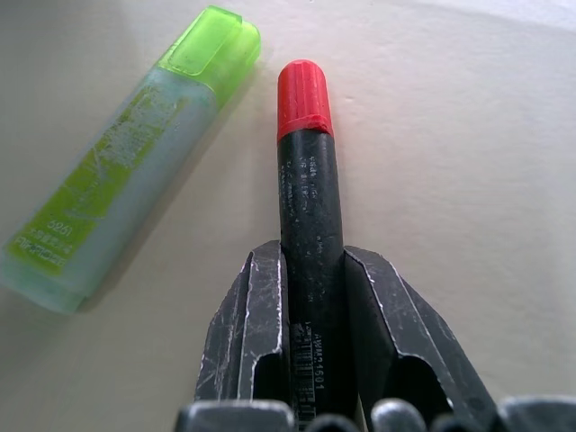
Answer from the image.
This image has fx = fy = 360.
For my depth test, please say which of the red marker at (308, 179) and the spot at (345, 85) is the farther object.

The spot at (345, 85).

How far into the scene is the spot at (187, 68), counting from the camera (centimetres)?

11.6 cm.

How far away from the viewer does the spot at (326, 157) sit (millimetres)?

100 mm.

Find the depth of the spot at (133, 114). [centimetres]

10.8 cm.

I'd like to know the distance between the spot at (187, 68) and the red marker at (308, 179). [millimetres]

58 mm.

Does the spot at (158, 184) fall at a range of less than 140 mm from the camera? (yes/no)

Yes.

